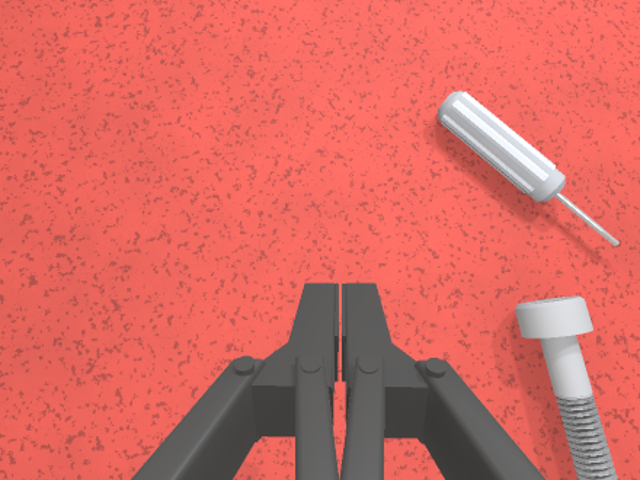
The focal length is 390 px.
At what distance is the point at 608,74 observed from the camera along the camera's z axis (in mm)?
224

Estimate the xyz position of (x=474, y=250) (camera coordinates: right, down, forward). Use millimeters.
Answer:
(83, 5, 205)

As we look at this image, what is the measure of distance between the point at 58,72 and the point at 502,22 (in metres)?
0.267

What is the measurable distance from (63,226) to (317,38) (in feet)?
0.573

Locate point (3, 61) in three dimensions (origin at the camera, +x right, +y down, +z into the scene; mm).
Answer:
(-180, -103, 222)

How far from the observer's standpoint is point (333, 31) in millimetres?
227

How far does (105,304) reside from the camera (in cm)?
19.9

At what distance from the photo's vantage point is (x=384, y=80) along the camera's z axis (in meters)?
0.222

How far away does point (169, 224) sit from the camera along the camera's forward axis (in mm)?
206

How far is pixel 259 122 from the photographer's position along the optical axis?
0.216 m

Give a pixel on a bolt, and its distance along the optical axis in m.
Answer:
[572, 387], 0.172 m

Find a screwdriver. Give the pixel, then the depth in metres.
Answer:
[508,153], 0.195 metres

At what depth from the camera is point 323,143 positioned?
0.214 meters

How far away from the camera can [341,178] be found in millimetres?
211
